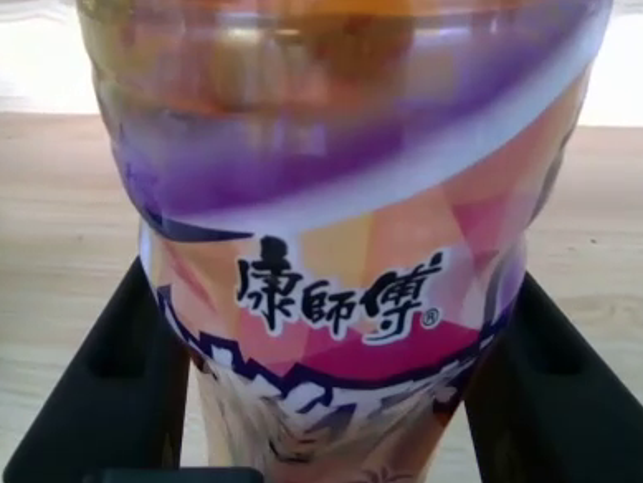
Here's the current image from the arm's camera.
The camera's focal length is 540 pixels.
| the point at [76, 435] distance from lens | 7.0 cm |
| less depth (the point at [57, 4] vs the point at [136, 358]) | The point at [136, 358] |
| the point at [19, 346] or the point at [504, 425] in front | The point at [504, 425] |
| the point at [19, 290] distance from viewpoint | 29.7 cm |
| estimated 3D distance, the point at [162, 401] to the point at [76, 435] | 1.2 cm |
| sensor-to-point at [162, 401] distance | 7.8 cm |
